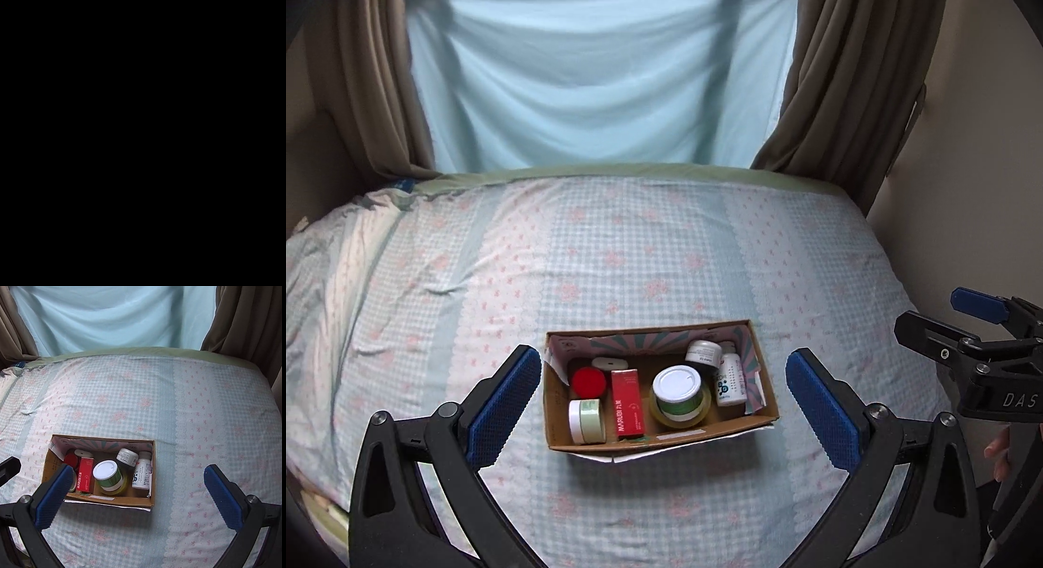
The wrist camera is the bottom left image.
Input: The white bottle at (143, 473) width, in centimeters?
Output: The physical width of the white bottle at (143, 473) comes out to 4.8 centimeters.
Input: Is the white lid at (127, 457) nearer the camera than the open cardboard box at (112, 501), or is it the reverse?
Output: Of the open cardboard box at (112, 501) and the white lid at (127, 457), the one nearer the lens is the open cardboard box.
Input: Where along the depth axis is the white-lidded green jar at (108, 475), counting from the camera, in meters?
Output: The range from the camera to the white-lidded green jar at (108, 475) is 0.362 meters.
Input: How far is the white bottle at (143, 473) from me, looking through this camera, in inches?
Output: In this image, the depth of the white bottle at (143, 473) is roughly 15.7 inches.
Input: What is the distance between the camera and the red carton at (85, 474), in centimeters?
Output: The red carton at (85, 474) appears at a camera distance of 41.7 centimeters.
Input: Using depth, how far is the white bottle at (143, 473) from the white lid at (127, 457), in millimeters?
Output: Between the white bottle at (143, 473) and the white lid at (127, 457), the distance is 62 millimeters.
